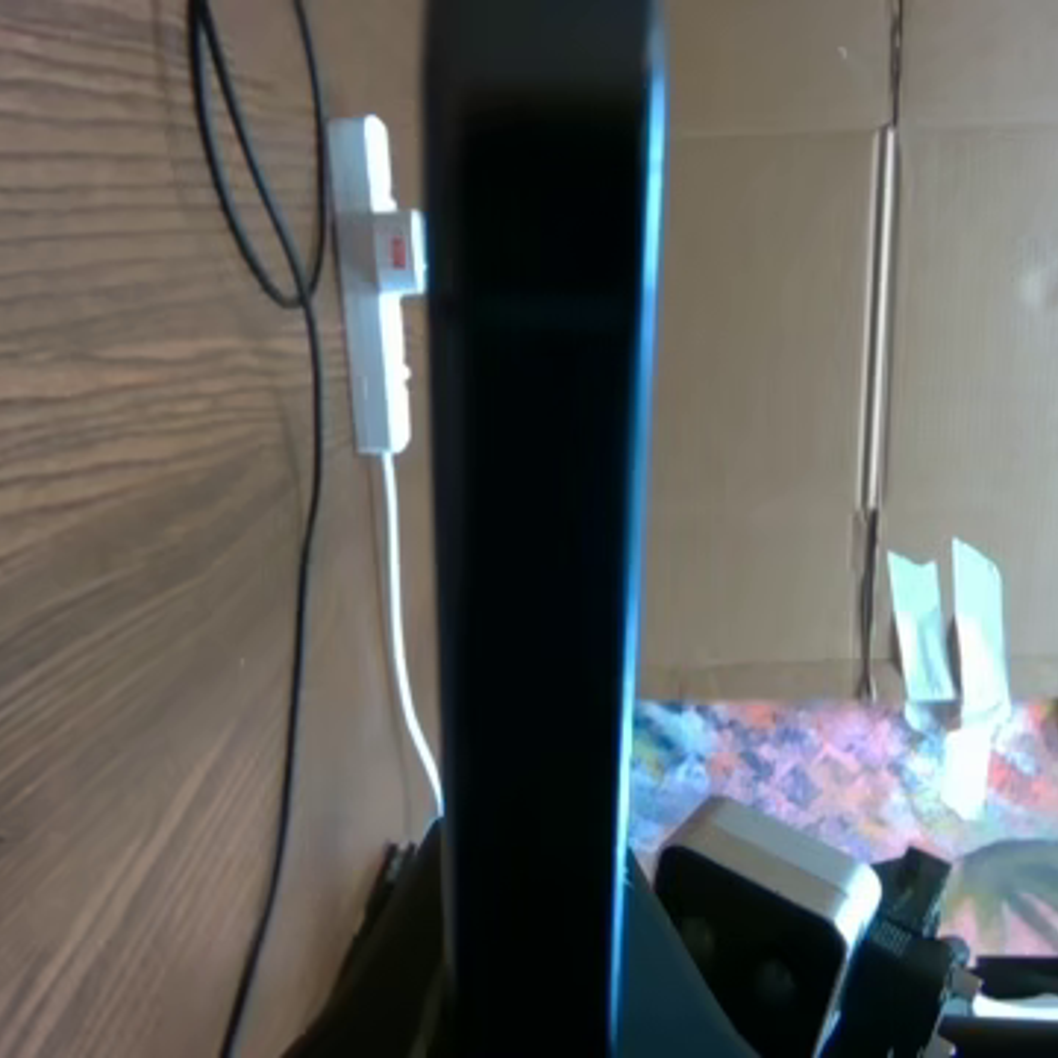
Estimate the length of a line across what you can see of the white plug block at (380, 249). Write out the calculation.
Physical span ≈ 20.6 cm
Endpoints: (367, 119), (401, 452)
Apparent span = √((401 - 367)² + (452 - 119)²) = 335 px
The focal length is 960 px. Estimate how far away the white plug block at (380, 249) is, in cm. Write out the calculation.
Depth = focal length × physical span / apparent span = 960 × 20.6 / 335 = 59.0 cm
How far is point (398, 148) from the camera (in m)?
0.743
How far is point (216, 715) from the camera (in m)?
0.388
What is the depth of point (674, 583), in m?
1.045
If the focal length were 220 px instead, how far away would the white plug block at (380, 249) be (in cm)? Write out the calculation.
Depth = focal length × physical span / apparent span = 220 × 20.6 / 335 = 13.5 cm
